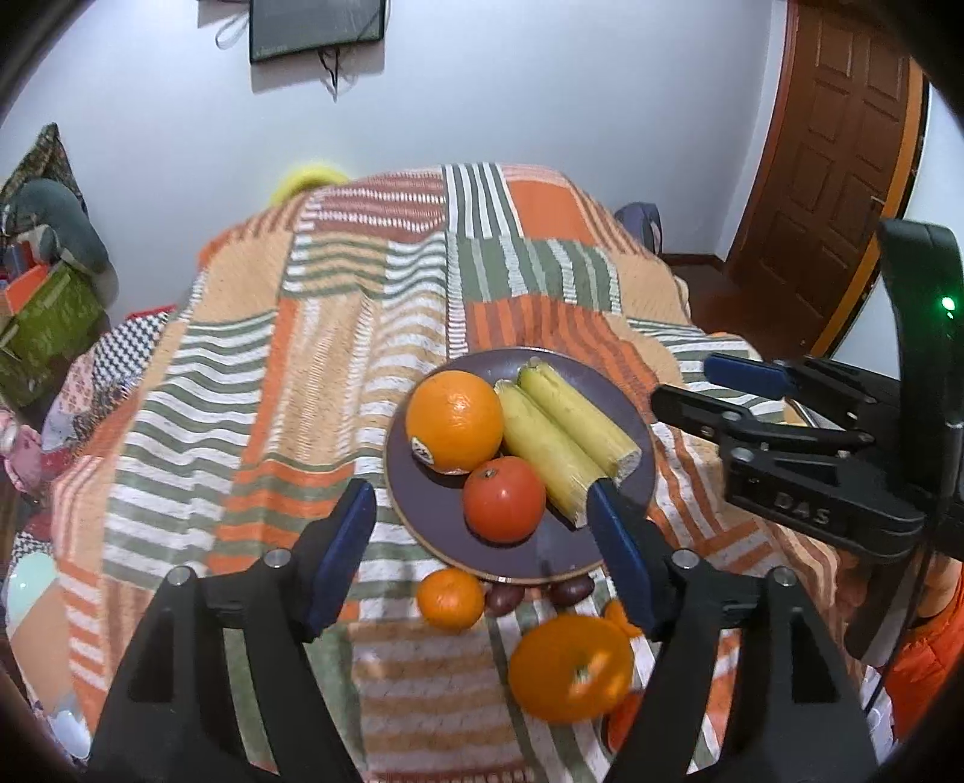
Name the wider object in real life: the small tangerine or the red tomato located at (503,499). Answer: the red tomato
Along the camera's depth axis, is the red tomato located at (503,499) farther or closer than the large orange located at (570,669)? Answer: farther
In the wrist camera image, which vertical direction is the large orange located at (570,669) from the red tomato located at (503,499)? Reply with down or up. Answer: down
